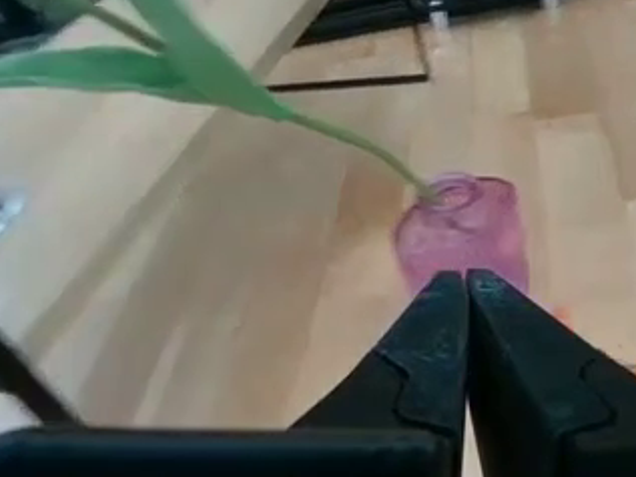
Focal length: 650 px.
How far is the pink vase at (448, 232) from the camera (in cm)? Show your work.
Physical span ≈ 6.5 cm
Edges: (393, 234), (524, 231)
Span in the image = √((524 - 393)² + (234 - 231)²) = 131 px
Depth = focal length · physical span / span in the image = 650 · 6.5 / 131 = 32.3 cm
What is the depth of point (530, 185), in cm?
42.6
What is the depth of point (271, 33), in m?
0.347
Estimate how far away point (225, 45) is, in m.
0.351
